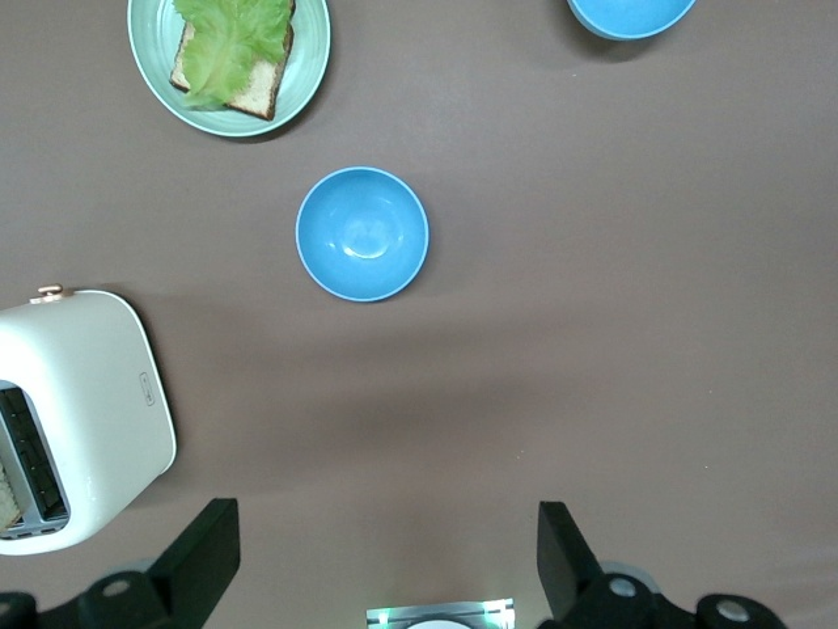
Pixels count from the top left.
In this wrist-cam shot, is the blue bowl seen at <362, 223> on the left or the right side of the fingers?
left
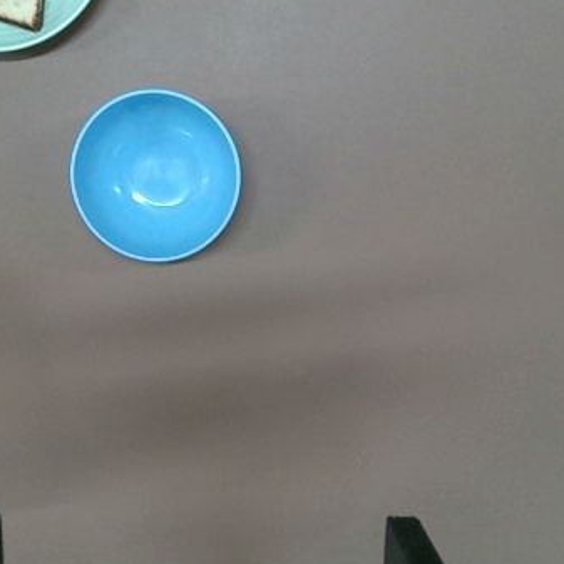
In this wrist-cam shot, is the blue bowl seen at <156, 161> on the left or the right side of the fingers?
left
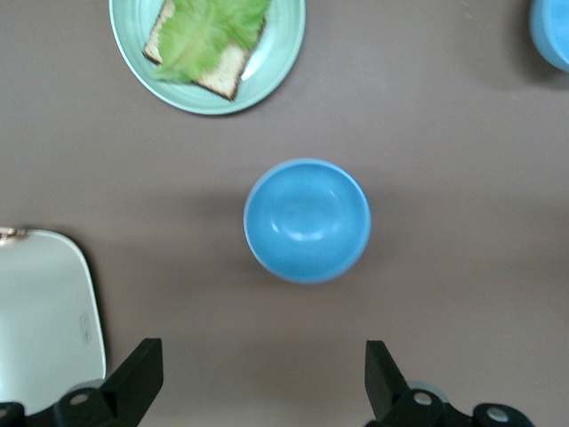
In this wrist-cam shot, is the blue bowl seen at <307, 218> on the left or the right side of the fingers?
right
